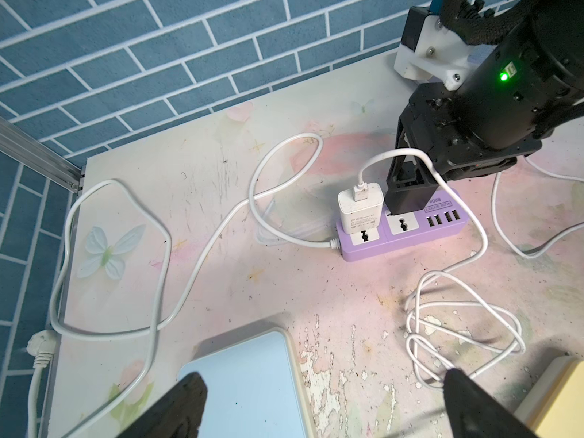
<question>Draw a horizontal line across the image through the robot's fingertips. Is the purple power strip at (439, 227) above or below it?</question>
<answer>Above.</answer>
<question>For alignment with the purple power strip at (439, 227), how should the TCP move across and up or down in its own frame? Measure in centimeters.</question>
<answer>13.6 cm right; 3.5 cm down.</answer>
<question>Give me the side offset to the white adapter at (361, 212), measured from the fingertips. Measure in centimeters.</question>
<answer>3.8 cm right.</answer>
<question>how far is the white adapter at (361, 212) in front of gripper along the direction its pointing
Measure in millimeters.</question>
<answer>~165 mm.</answer>
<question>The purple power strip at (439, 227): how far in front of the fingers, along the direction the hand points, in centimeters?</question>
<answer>~19.8 cm.</answer>
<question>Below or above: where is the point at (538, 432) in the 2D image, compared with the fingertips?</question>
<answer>Below.</answer>
